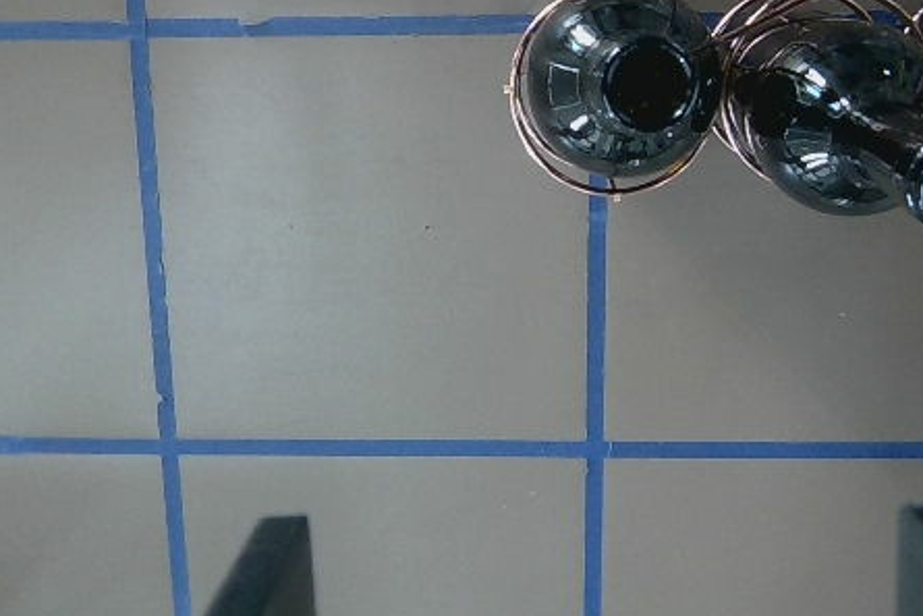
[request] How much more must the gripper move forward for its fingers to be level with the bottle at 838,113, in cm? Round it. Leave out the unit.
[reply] 17
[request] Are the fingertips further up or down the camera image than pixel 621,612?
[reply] up
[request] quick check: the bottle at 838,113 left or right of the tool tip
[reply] right
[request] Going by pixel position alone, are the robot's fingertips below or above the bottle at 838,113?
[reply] below
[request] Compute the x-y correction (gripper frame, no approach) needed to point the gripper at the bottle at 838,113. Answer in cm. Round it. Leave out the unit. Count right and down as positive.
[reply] [9, -6]
